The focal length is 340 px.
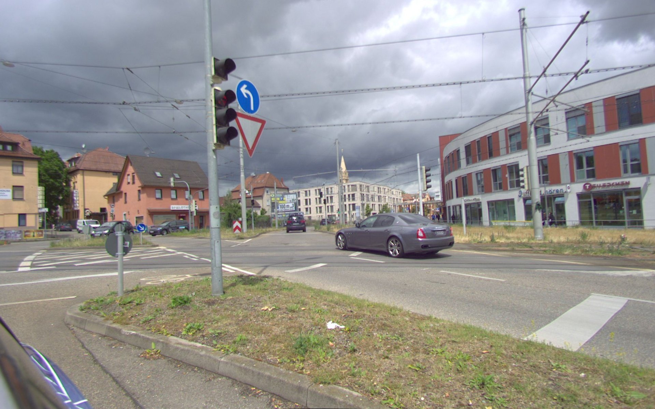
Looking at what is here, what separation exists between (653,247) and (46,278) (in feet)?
65.3

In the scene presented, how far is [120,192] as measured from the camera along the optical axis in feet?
166

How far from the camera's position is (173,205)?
159ft

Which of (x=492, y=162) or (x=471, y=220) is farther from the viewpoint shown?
(x=471, y=220)

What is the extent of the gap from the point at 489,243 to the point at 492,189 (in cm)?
2904

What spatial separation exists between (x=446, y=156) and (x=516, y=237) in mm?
37814

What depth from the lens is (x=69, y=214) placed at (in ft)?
210

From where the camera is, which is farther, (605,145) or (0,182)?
(0,182)

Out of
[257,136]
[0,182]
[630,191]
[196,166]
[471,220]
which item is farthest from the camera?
[196,166]

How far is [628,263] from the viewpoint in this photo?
9.09 meters

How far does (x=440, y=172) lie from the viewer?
7065 cm

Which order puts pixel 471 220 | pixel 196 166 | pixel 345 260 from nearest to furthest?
pixel 345 260, pixel 471 220, pixel 196 166

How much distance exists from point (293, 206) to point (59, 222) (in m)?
43.1

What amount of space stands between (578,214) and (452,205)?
20890mm

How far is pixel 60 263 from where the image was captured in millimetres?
11759

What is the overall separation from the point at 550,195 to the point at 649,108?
1001 cm

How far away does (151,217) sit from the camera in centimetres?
4594

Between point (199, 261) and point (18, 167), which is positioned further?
point (18, 167)

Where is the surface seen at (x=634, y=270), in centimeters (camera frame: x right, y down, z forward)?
(757, 157, 826)

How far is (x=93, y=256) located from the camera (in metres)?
14.0

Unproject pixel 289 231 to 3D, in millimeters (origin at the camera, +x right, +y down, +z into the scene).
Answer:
(-2812, 2298, 28890)

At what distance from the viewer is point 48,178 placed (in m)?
57.7

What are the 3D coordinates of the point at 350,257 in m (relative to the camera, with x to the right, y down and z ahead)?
(0.96, 1.83, 11.78)
